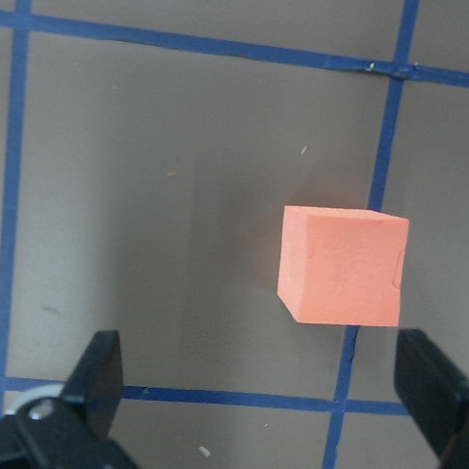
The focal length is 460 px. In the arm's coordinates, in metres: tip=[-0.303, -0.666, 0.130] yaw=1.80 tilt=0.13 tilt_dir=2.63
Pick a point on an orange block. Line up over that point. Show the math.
Orange block: at (343, 254)
Going straight down, the gripper lands at: (225, 265)
Offset right in the picture ≈ 0.062 m
Offset up in the picture ≈ 0.014 m
Picture right, in the arm's axes = (cos(yaw), sin(yaw)) = (cos(1.80), sin(1.80)) = (-0.227, 0.974)
Picture up, in the arm's axes = (-sin(yaw), cos(yaw)) = (-0.974, -0.227)
Move = offset right · picture right + offset up · picture up = 0.062 · (-0.227, 0.974) + 0.014 · (-0.974, -0.227) = (-0.028, 0.057) m
Target = tip + move = (-0.303, -0.666) + (-0.028, 0.057) = (-0.331, -0.609) m
Distance to move = √((-0.028)² + 0.057²) = 0.064 m
Lined up already (within 0.02 m)? 0.064 ≥ 0.02, so no
